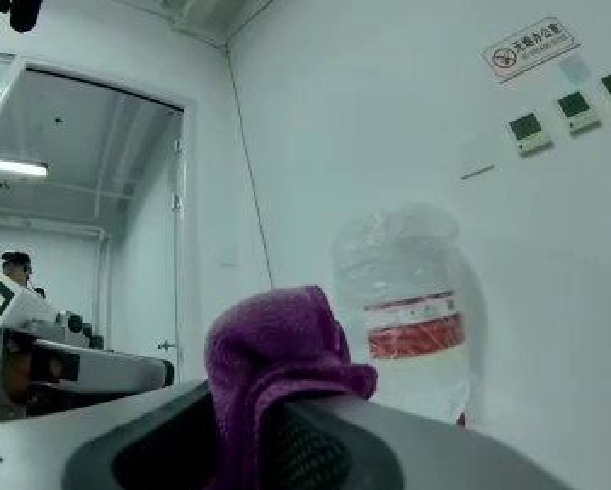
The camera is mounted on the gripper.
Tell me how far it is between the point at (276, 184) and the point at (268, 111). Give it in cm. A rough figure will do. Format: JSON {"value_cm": 41}
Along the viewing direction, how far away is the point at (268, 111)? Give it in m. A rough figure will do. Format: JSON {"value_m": 1.16}
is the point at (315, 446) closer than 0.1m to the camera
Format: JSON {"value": true}
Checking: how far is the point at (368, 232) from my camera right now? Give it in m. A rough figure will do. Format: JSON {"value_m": 0.48}
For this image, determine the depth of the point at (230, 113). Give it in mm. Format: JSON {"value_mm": 1383}
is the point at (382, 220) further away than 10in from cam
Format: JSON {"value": true}
